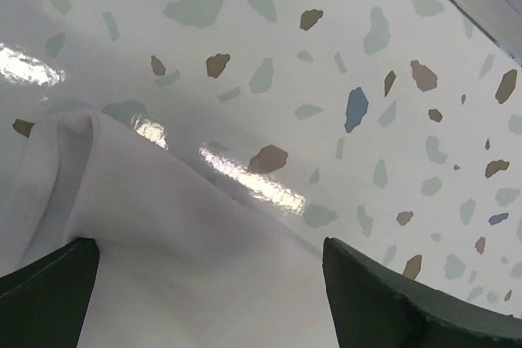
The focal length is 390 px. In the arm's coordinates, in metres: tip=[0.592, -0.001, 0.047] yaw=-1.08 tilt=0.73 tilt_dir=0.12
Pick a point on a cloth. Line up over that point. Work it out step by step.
Cloth: pixel (208, 320)
Spot straight below the gripper: (196, 230)
Gap right in the image ≈ 0.007 m
Gap up in the image ≈ -0.048 m
Image right, in the arm's axes = (cos(yaw), sin(yaw)) = (cos(-1.08), sin(-1.08)) = (0.471, -0.882)
Image up, in the arm's axes = (-sin(yaw), cos(yaw)) = (0.882, 0.471)
Move = gap right × image right + gap up × image up = 0.007 × (0.471, -0.882) + (-0.048) × (0.882, 0.471) = (-0.039, -0.029) m
Goal = tip + move = (0.592, -0.001) + (-0.039, -0.029) = (0.553, -0.030) m
Distance to move = √((-0.039)² + (-0.029)²) = 0.049 m
Lined up already (within 0.02 m)? 0.049 ≥ 0.02, so no
